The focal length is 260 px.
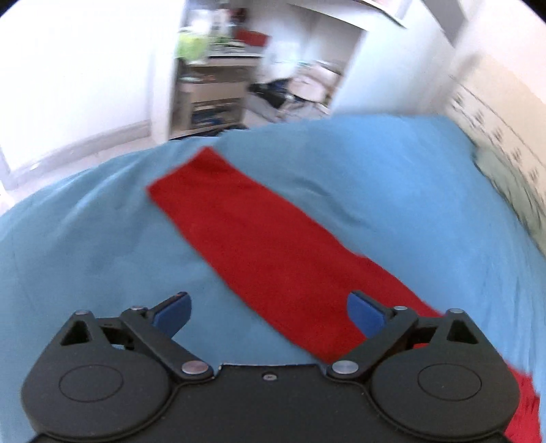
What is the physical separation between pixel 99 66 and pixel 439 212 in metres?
1.033

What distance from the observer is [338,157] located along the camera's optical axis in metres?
0.355

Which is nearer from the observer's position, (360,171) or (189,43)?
(360,171)

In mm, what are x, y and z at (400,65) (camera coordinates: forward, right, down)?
(766, 541, -706)

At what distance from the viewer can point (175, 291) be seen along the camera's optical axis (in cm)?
18.8

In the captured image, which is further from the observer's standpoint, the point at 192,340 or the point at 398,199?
the point at 398,199

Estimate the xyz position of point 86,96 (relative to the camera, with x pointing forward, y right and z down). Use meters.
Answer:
(0.601, -0.638, -0.483)

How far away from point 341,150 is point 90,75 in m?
0.840

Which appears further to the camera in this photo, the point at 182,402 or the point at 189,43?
the point at 189,43

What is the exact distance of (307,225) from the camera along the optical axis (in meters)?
0.262

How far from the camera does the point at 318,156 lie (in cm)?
34.0

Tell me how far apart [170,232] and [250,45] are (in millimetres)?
814

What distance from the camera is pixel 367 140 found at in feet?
1.388

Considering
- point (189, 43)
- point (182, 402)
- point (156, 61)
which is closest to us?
point (182, 402)

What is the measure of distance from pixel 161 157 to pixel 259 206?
13.1 centimetres

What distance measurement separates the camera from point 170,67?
0.602 metres

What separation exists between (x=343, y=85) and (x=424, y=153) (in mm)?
337

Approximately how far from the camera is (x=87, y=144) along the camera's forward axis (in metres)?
0.740

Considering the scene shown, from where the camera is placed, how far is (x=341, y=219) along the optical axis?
0.291 meters

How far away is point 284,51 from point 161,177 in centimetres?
81.3

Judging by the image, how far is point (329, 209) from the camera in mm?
292

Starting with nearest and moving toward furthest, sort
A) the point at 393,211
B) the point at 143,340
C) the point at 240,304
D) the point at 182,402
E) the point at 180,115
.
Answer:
the point at 182,402 → the point at 143,340 → the point at 240,304 → the point at 393,211 → the point at 180,115

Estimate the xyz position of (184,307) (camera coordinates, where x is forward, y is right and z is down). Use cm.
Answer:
(12.4, -4.5, 3.8)
